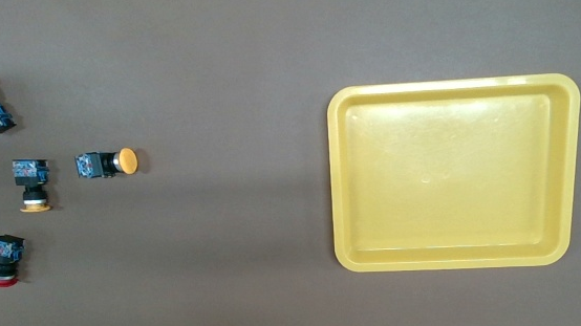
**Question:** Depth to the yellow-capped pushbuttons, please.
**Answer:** 23.8 in

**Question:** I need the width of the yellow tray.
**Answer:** 13.2 in

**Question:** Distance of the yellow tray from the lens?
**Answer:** 23.1 in

